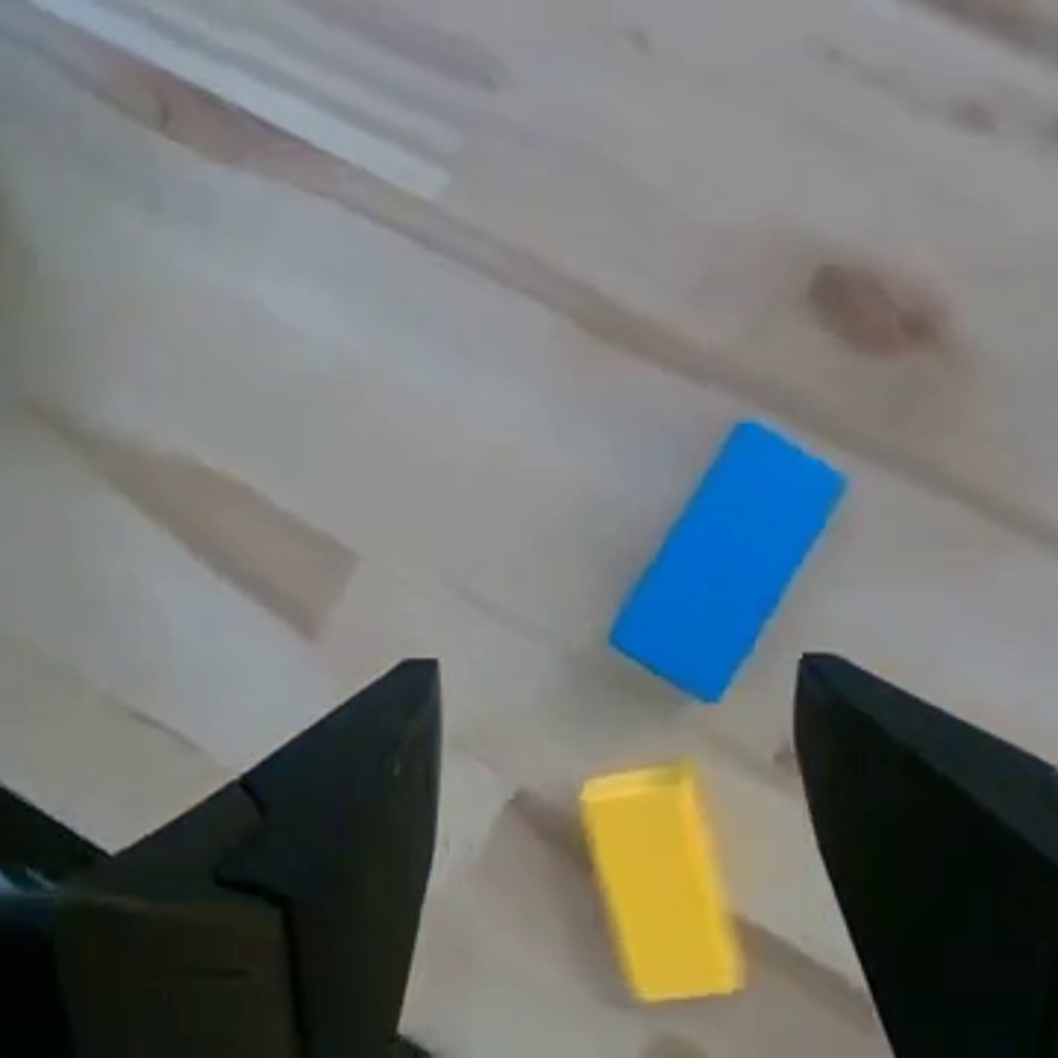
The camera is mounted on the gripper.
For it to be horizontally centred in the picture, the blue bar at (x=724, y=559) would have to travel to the left.
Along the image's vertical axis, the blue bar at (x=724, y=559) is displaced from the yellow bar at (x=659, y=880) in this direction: up.
